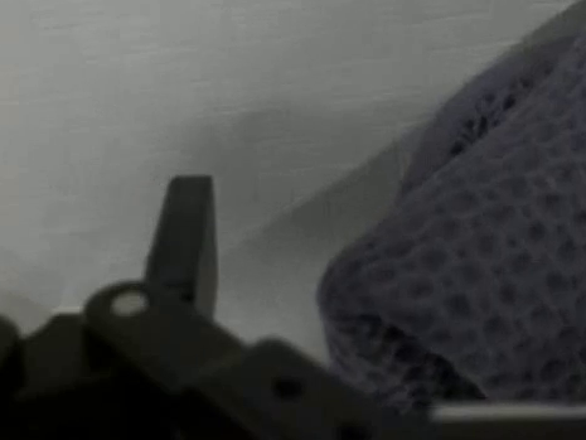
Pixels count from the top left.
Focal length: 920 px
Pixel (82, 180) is zero inches above the tabletop.
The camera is seven inches above the tabletop.
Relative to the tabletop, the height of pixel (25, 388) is four inches.
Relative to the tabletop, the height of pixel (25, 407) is four inches.
